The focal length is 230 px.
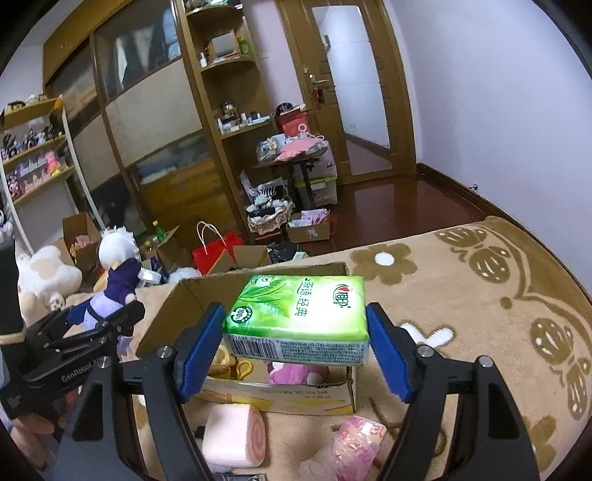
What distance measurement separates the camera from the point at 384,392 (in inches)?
8.06

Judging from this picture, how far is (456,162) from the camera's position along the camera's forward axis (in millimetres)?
1294

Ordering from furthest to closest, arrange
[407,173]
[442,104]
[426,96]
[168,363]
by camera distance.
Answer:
[407,173]
[426,96]
[442,104]
[168,363]

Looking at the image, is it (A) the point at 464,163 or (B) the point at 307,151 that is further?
(A) the point at 464,163

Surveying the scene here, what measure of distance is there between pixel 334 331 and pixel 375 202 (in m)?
1.651

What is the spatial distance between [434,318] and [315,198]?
4.486 ft

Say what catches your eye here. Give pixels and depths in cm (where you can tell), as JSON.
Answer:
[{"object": "crinkled pink plastic packet", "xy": [355, 440]}, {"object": "beige blanket", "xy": [480, 296], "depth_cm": 25.1}, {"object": "pink swirl-roll plush", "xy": [235, 437], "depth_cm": 15.8}, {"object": "green tissue pack", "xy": [298, 316], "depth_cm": 10.5}, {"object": "open cardboard box", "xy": [296, 397], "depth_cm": 16.4}]

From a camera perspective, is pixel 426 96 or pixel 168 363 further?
pixel 426 96

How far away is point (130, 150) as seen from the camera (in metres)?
1.086

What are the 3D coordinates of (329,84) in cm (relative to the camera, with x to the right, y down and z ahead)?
(27.0, -126.7, 145.8)

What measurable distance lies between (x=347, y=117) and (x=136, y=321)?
1980mm

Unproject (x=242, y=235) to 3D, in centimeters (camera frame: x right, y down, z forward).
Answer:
(-32.7, -6.3, 138.5)

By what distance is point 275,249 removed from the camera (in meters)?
1.110

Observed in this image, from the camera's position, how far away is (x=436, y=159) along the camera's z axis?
5.104 ft

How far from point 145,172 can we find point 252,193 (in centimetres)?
79.4

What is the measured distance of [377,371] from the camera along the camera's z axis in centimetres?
23.2

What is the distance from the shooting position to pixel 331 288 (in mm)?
122

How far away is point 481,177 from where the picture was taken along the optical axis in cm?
106.9
